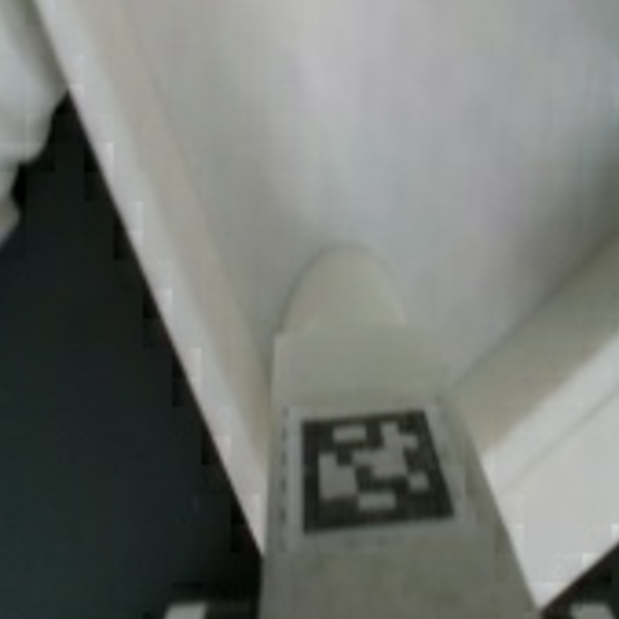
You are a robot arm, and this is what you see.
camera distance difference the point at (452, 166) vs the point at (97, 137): 25 mm
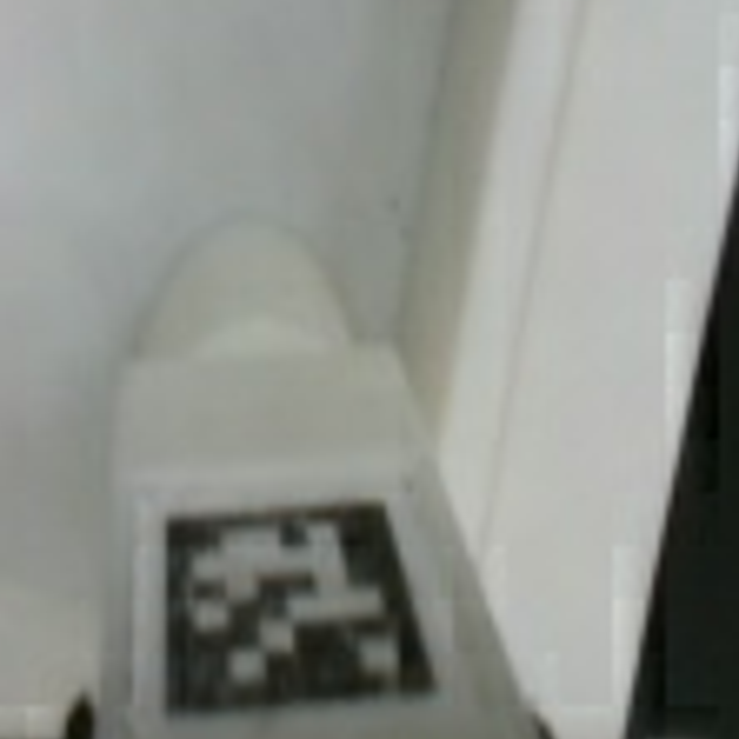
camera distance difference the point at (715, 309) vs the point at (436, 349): 29 mm
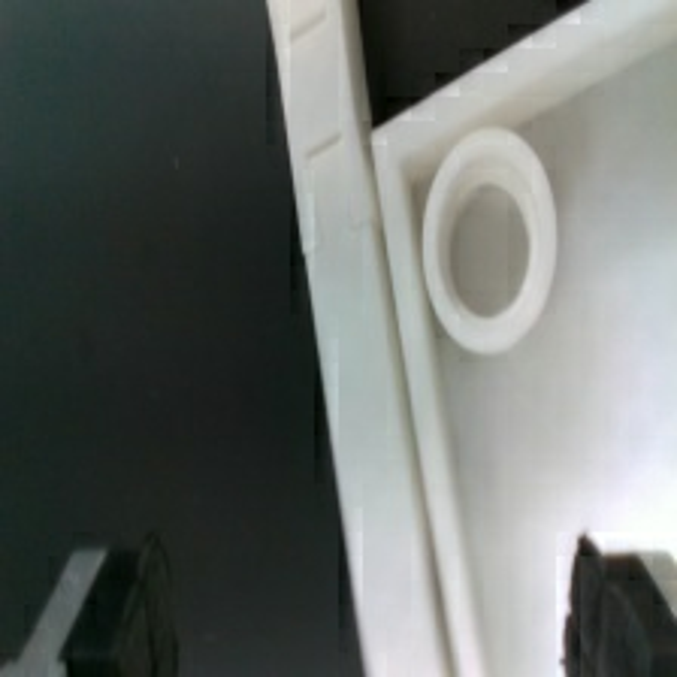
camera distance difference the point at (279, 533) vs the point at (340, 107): 36 mm
